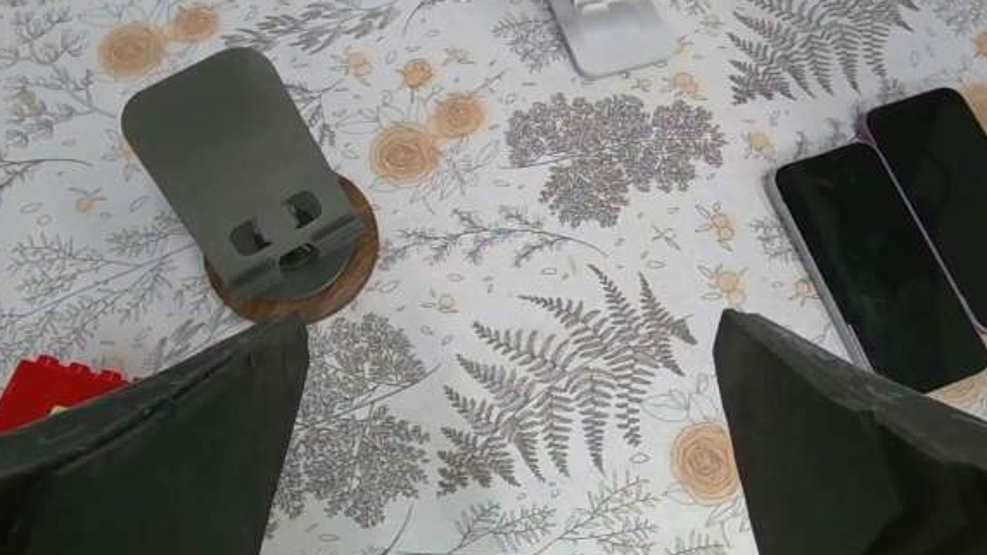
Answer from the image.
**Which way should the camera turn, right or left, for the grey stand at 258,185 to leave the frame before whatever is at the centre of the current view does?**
right

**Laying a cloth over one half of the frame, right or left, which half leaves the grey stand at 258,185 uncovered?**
right

